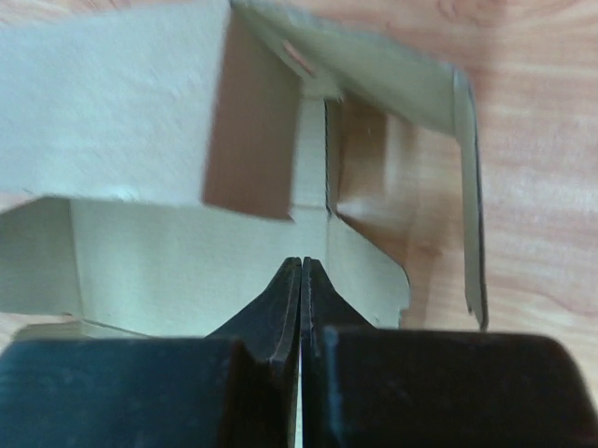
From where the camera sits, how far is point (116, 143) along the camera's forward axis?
10.1 centimetres

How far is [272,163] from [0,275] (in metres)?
0.199

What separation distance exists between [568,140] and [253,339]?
13.9 centimetres

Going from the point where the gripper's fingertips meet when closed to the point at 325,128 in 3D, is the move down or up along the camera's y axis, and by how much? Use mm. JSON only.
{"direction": "up", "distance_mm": 60}

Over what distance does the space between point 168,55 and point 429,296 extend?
0.141 m

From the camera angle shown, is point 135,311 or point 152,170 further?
point 135,311

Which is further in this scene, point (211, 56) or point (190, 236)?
point (190, 236)

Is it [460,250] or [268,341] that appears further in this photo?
[460,250]

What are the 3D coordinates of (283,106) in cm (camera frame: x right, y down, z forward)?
(-0.5, -3.6, 12.2)

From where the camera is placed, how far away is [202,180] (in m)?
0.091

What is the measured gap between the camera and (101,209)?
0.792ft

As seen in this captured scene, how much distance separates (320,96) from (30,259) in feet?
0.641

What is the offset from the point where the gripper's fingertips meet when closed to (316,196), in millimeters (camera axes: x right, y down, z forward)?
(13, -30, 38)

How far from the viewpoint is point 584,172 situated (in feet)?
0.479

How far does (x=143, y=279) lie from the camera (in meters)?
0.241

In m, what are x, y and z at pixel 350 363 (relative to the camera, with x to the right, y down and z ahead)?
(0.004, 0.011, 0.032)

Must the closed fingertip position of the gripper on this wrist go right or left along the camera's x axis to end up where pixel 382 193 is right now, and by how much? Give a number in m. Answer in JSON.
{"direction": "right", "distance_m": 0.042}

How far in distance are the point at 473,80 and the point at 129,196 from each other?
0.131 meters

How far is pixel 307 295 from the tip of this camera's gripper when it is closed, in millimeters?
46

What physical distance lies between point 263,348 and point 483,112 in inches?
5.19

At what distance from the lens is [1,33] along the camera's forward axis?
0.387ft

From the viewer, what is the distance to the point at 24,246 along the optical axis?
233 mm

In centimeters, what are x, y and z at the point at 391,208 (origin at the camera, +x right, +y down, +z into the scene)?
(4.1, -0.7, 17.6)

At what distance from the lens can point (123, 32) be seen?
0.336ft

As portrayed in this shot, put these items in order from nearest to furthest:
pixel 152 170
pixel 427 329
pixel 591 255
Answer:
pixel 152 170
pixel 591 255
pixel 427 329

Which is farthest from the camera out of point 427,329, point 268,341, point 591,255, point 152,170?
point 427,329

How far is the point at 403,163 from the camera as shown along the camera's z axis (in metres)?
0.170
